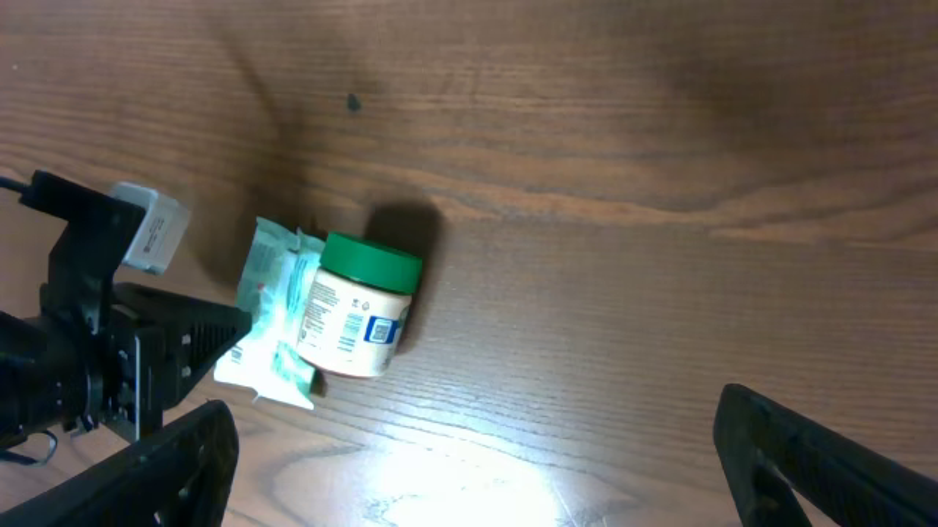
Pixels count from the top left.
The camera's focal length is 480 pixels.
Would the gripper have to move left or right to meet the jar? Return JSON. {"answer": "left"}
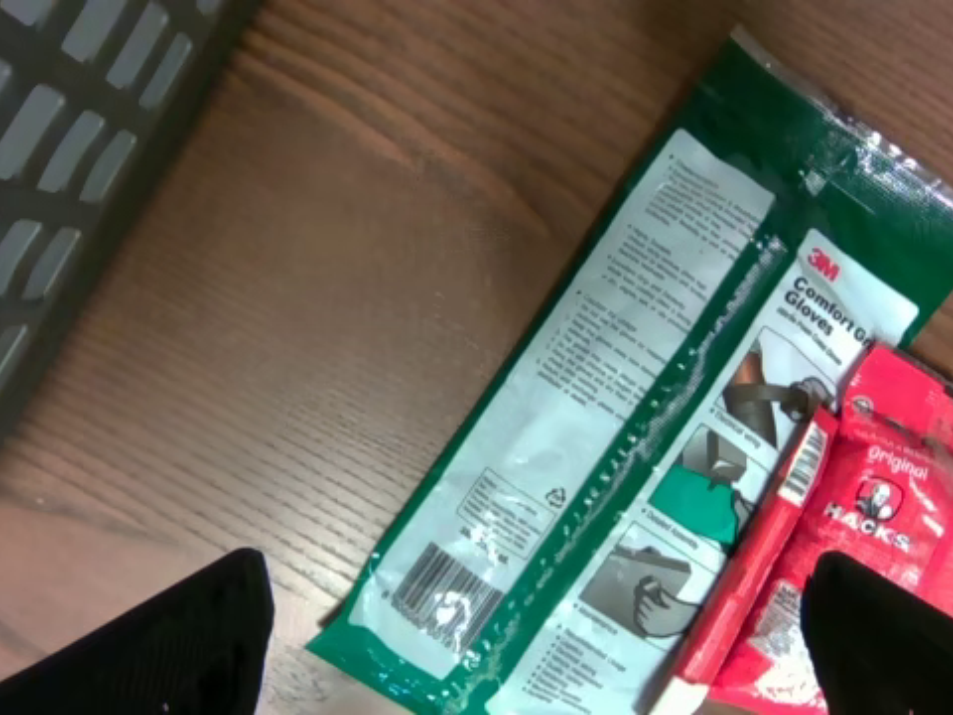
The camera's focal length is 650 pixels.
Would the gripper have to move left or right to meet the grey slatted plastic basket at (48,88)? Return JSON. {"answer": "left"}
